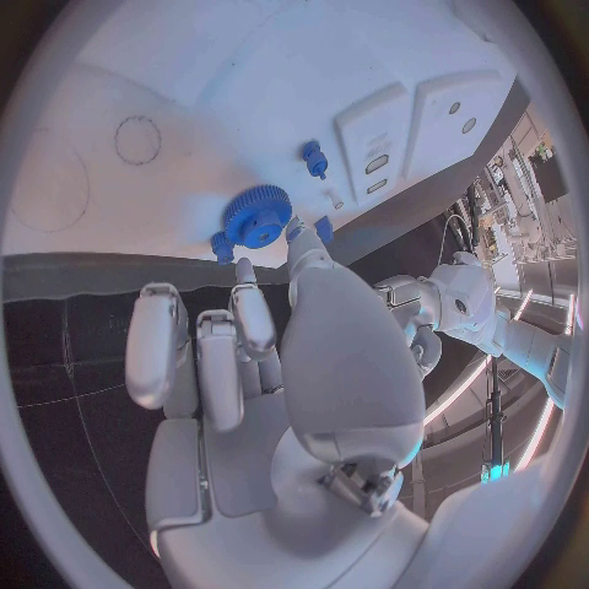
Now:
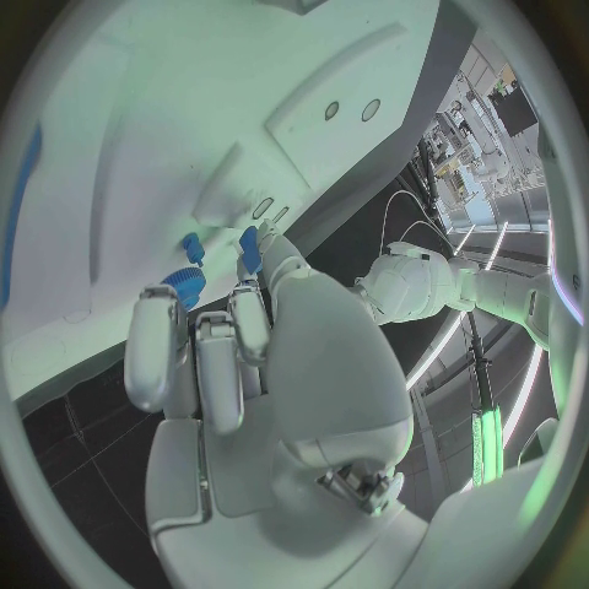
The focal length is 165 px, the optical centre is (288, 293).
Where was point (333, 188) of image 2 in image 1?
[410, 190]
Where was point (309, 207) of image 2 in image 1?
[387, 201]
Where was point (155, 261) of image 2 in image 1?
[269, 145]
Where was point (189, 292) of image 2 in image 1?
[279, 216]
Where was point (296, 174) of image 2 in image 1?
[406, 151]
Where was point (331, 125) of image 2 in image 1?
[447, 121]
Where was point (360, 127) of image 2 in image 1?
[456, 136]
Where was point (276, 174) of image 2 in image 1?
[399, 138]
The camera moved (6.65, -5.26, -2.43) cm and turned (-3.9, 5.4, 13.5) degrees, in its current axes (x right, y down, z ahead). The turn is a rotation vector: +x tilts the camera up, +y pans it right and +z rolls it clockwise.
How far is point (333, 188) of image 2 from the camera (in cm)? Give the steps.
Same point in image 1: (410, 190)
Lens distortion: too large to triangulate
Estimated depth ≈ 22.5 cm
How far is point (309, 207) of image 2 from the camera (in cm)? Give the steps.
Same point in image 1: (387, 201)
Lens distortion: too large to triangulate
Estimated depth ≈ 23.8 cm
